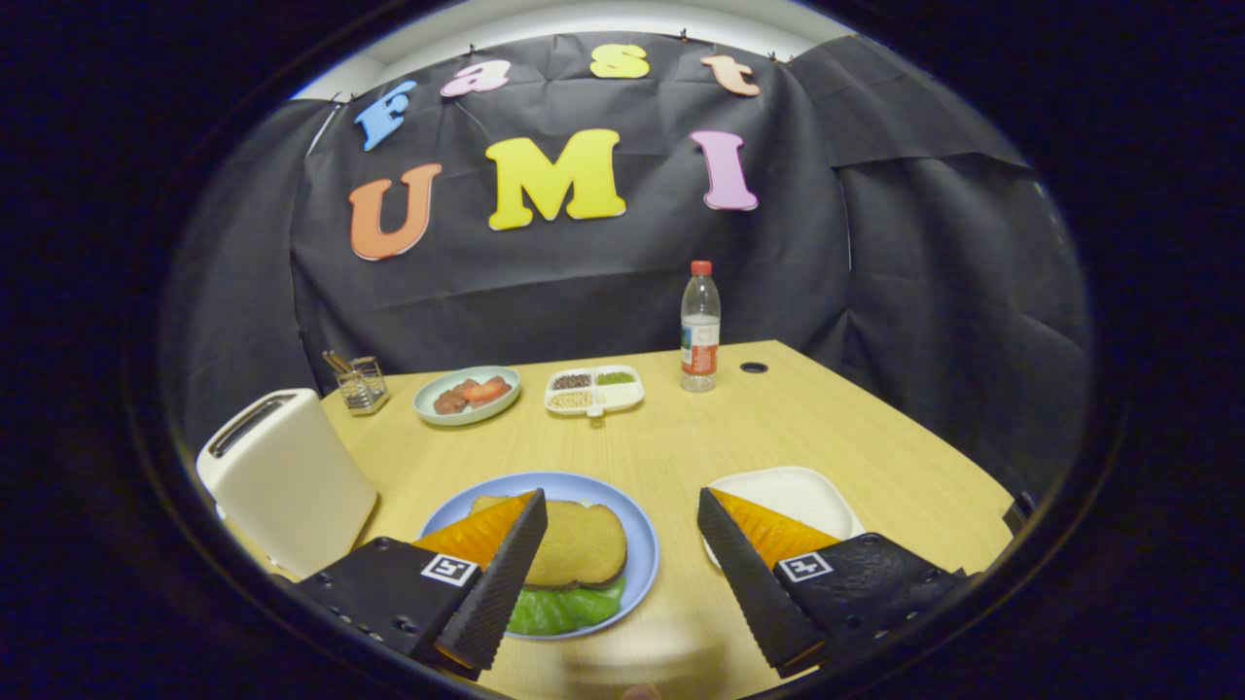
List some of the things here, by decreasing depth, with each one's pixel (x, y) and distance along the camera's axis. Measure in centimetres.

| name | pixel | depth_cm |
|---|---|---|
| yellow letter | [585, 161] | 66.8 |
| white divided tray | [592, 401] | 48.3 |
| plastic bottle | [700, 310] | 48.0 |
| white plate | [423, 401] | 47.6 |
| white plate | [804, 495] | 25.3 |
| blue plate | [643, 547] | 20.6 |
| bread slice | [581, 545] | 18.5 |

